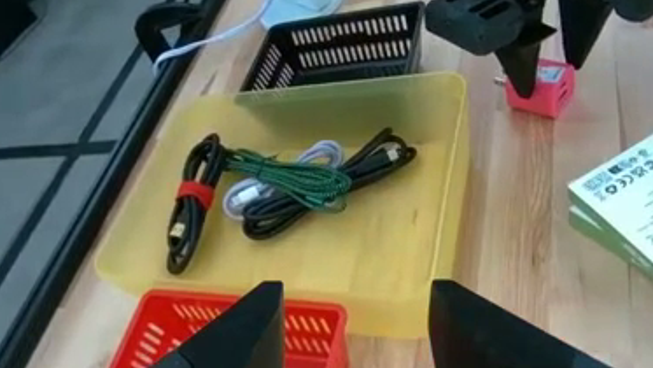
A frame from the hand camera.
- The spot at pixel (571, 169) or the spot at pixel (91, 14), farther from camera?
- The spot at pixel (91, 14) sits farther back.
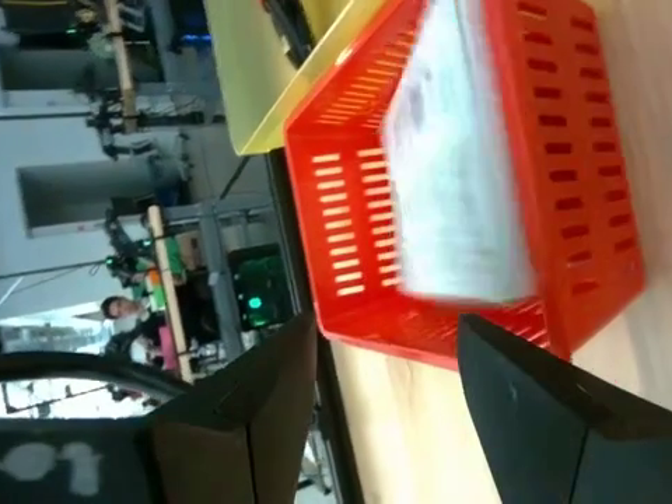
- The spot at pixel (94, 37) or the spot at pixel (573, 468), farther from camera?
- The spot at pixel (94, 37) sits farther back.
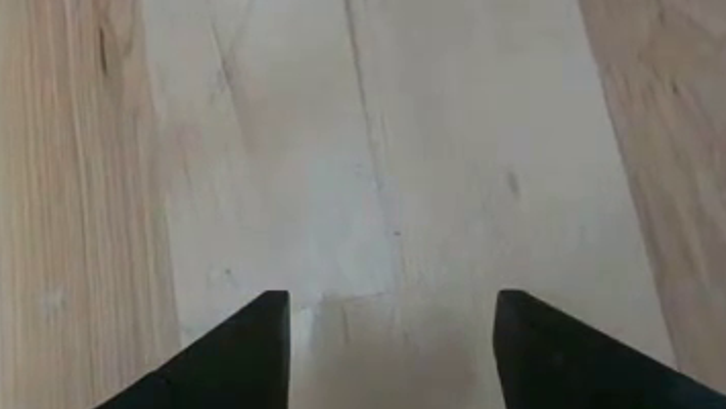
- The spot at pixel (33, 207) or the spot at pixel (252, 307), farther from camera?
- The spot at pixel (33, 207) sits farther back.
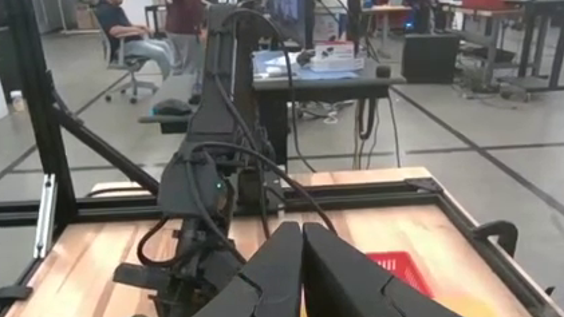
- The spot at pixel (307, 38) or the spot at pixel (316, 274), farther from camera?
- The spot at pixel (307, 38) sits farther back.
